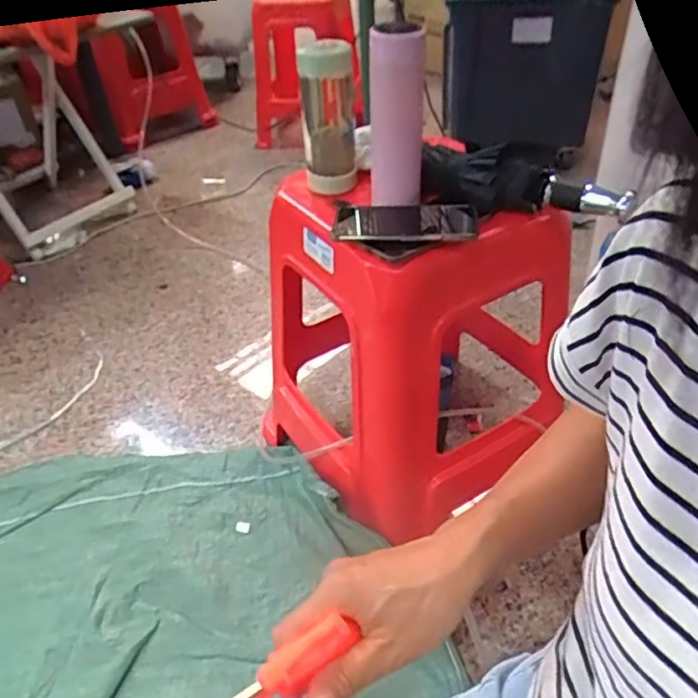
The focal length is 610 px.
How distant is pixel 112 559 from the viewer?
937 mm

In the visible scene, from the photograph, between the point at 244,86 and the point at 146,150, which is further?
the point at 244,86

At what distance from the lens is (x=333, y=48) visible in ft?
2.142

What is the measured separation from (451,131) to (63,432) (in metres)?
1.169

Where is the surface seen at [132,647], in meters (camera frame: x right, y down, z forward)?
(-0.296, 0.408, 0.841)

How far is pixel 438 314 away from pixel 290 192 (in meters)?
0.260

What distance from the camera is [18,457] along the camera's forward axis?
3.583ft

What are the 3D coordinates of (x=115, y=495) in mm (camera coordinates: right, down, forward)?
(-390, 244, 1025)

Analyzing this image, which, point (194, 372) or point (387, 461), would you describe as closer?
point (387, 461)

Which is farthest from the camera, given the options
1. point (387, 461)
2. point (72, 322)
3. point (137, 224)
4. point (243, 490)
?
point (137, 224)

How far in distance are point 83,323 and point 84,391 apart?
0.639 ft

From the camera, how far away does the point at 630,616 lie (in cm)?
27.6

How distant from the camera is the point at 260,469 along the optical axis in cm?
103.6

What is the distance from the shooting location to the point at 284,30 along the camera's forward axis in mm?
1770

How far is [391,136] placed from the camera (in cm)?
67.9

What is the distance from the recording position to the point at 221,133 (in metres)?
1.881

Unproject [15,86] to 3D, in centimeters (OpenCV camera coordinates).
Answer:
(-100.2, -78.8, 184.6)

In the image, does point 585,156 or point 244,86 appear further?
point 244,86

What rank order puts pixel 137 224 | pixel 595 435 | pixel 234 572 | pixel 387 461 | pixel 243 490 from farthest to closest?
pixel 137 224
pixel 243 490
pixel 234 572
pixel 387 461
pixel 595 435

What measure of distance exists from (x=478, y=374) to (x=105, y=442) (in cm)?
70.5

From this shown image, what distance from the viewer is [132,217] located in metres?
1.623

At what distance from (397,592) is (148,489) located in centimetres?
77.8

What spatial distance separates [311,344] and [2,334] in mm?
751
